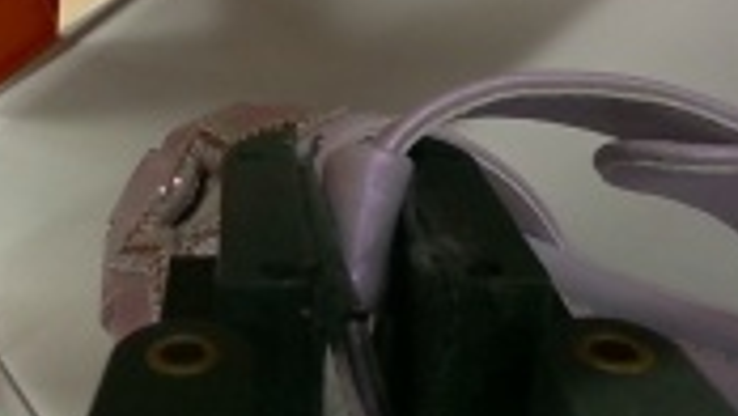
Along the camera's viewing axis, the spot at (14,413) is 8.2 inches out.
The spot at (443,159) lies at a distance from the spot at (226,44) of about 7.3 inches.
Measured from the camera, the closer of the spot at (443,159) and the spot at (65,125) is the spot at (443,159).
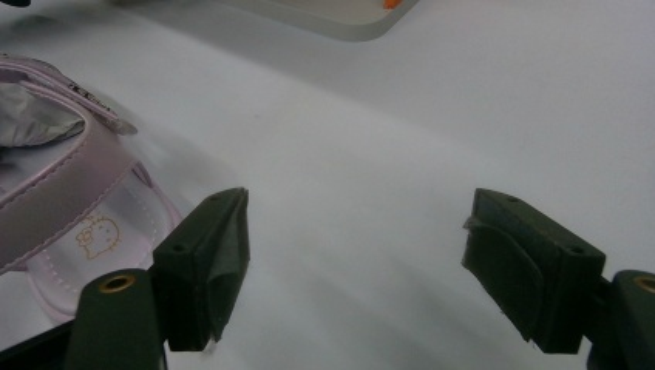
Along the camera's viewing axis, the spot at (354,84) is 7.9 inches out.
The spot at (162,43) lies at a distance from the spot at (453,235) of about 9.1 inches.
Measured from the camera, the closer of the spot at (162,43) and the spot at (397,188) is the spot at (397,188).
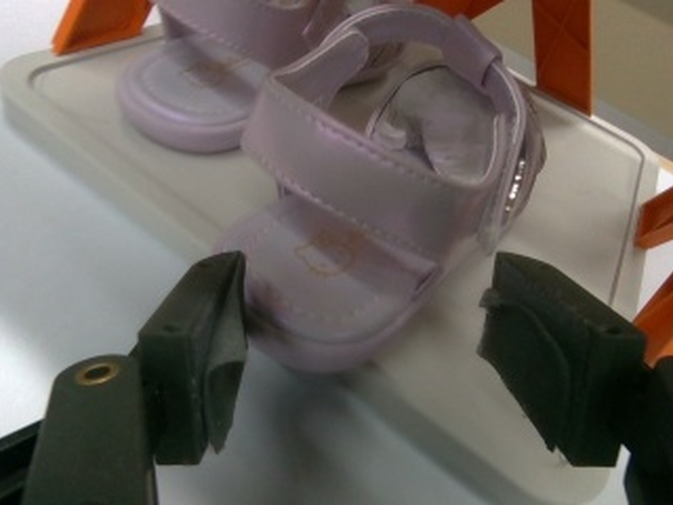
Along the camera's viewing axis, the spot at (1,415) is 4.0 inches out.
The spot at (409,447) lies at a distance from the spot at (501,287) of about 2.3 inches.
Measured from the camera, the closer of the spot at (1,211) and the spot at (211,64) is the spot at (1,211).
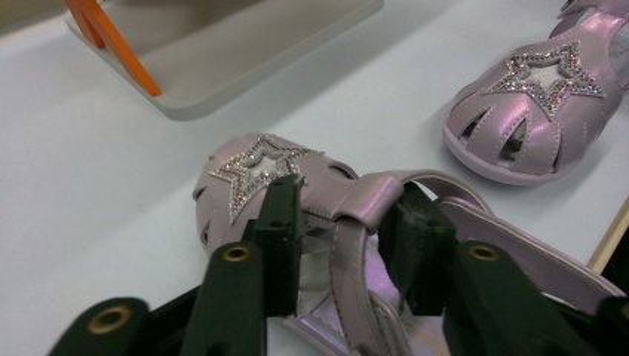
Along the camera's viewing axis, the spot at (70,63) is 11.7 inches out.
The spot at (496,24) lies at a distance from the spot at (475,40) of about 1.4 inches.
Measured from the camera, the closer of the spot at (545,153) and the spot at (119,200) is the spot at (545,153).
